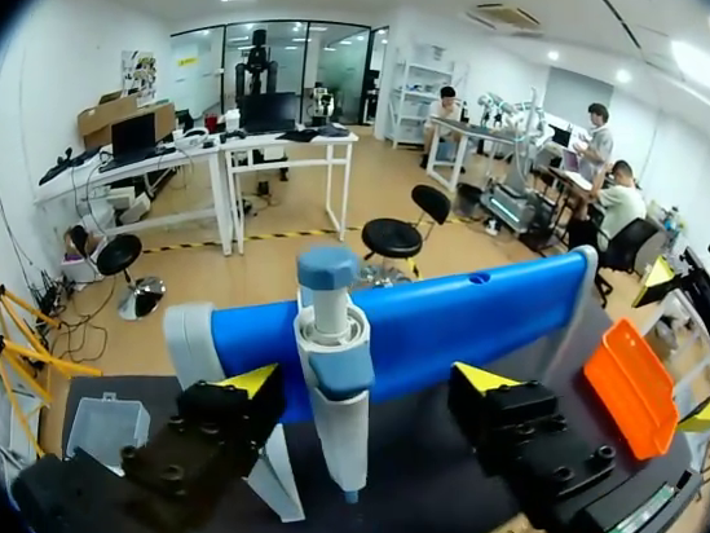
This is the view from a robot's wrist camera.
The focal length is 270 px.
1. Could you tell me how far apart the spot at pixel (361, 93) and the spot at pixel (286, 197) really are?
3.95 meters
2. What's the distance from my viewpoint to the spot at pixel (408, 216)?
2.35 meters
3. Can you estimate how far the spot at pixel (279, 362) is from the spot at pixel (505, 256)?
2.30 meters
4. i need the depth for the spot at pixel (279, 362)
0.11 meters
